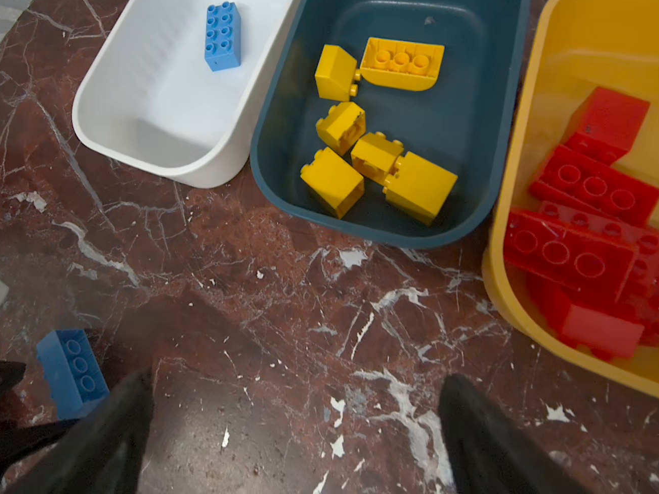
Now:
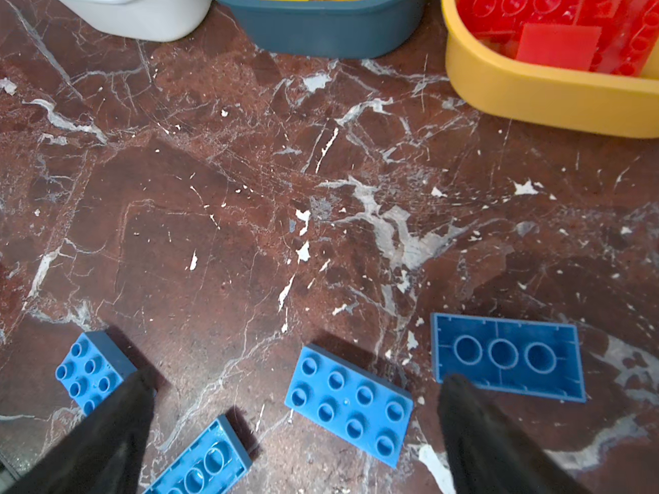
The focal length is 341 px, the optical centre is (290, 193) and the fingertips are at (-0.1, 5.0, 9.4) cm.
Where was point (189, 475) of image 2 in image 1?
out of view
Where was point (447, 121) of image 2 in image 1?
[481, 325]
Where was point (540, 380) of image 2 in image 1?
out of view
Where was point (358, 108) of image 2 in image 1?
[394, 294]
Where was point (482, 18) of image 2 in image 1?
[523, 254]
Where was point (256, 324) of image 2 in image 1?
out of view
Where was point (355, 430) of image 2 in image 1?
out of view
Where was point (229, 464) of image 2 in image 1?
out of view
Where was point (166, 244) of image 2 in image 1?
[197, 413]
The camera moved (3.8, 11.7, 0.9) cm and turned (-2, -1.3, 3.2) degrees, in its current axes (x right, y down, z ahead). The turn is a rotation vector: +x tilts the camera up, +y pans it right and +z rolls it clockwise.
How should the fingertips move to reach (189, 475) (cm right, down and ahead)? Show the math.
Same point in image 1: out of view, so can't triangulate
Depth ~ 20.4 cm
Right of the camera ~ -6.0 cm
Down from the camera ~ 15.8 cm
From the fingertips = (right, down, depth) - fingertips = (-6.0, 15.8, 20.4) - (-0.1, 5.0, 9.4) = (-5.9, 10.8, 11.0) cm
Would the fingertips close on that exact spot? no
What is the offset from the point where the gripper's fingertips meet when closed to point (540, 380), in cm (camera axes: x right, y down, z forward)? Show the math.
Same point in image 1: out of view, so can't triangulate
Depth ~ 16.7 cm
Right of the camera ~ 12.3 cm
Down from the camera ~ 8.6 cm
From the fingertips = (right, down, depth) - fingertips = (12.3, 8.6, 16.7) - (-0.1, 5.0, 9.4) = (12.4, 3.6, 7.3) cm
Would the fingertips close on that exact spot? no
